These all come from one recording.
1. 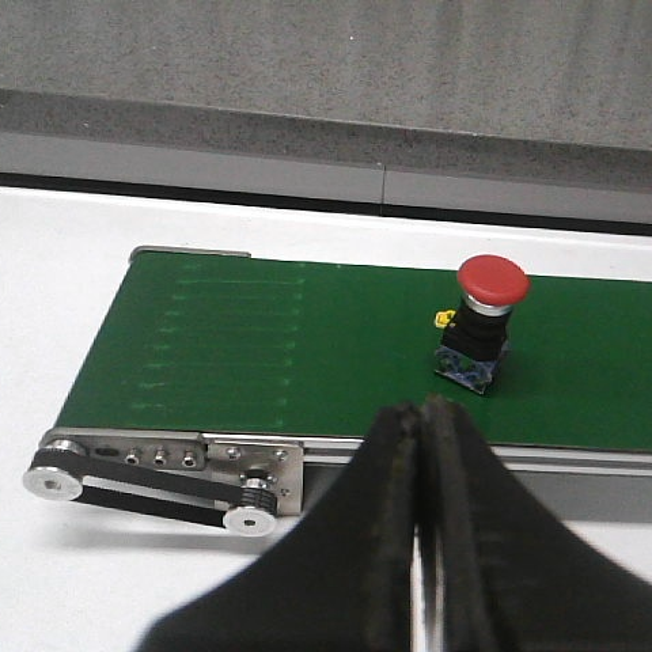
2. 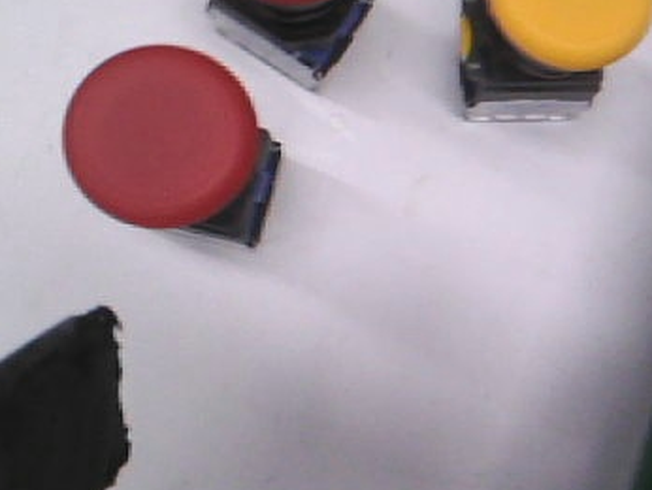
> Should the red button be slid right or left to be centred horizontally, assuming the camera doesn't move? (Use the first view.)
left
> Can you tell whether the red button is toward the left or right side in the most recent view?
left
